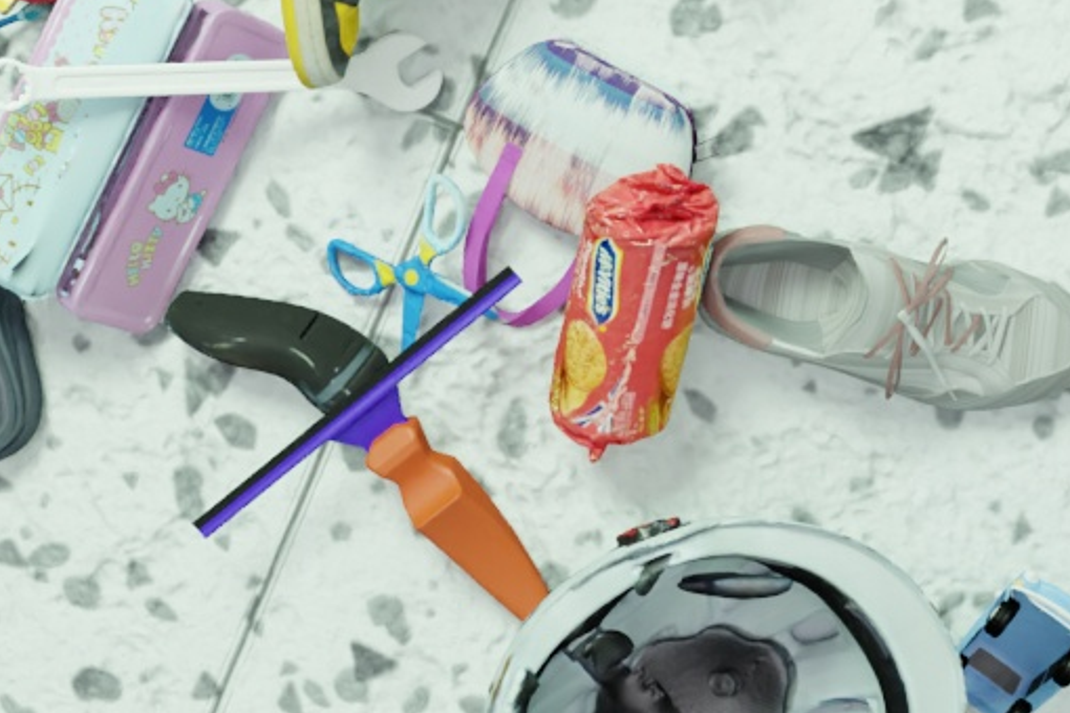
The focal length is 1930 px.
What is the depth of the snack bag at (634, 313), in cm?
109.7
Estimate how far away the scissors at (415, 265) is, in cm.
115.8
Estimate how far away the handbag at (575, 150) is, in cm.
113.7
